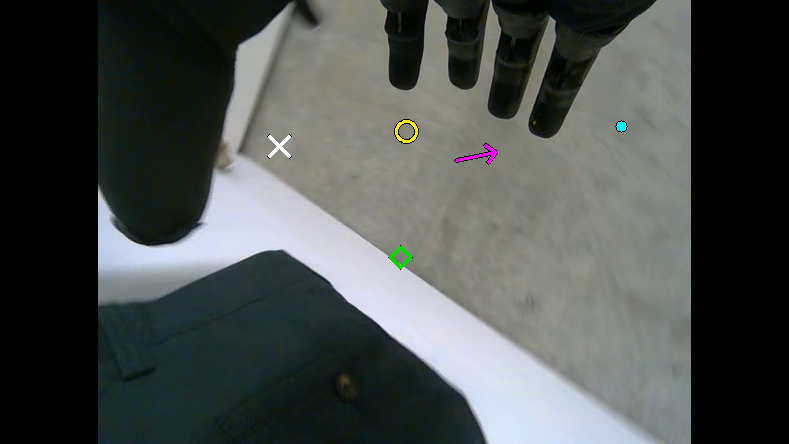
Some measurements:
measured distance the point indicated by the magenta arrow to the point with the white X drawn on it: 53 centimeters
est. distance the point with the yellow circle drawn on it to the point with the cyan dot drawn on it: 36 centimeters
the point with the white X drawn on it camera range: 89 centimeters
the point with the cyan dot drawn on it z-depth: 53 centimeters
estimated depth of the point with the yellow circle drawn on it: 71 centimeters
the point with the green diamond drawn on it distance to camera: 72 centimeters
